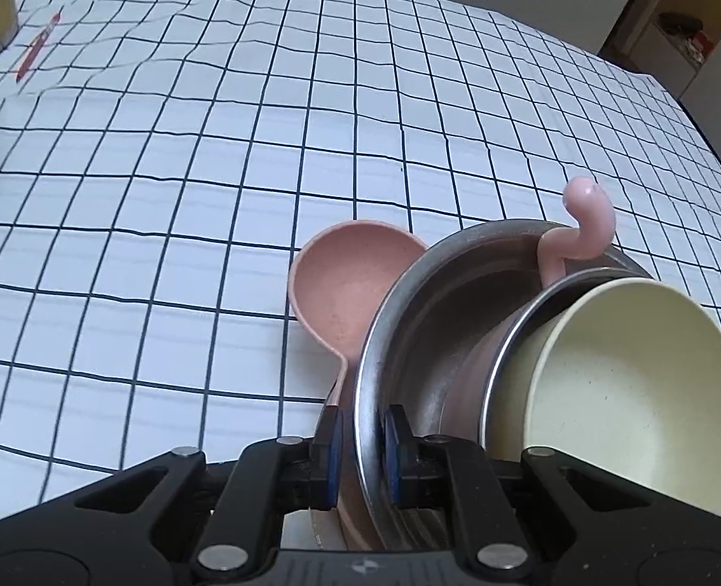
Q: Less than 7 inches from the camera: is that where the pink ear-shaped dish at 343,286 is? (Y/N)
A: N
Q: What's the distance from my viewpoint to pixel 3,194? Tell me briefly.
A: It's 10 inches away.
Q: Quick check: how far is the pink ear-shaped dish at 343,286 from pixel 3,194? Tell me briefly.
A: Roughly 10 inches.
Q: Find the distance between the cream bowl at 635,388 and the camera. Tell me briefly.
A: About 6 inches.
Q: Estimate the true distance between the steel bowl at 432,325 and pixel 231,395. Tell me briefly.
A: Best guess: 4 inches.
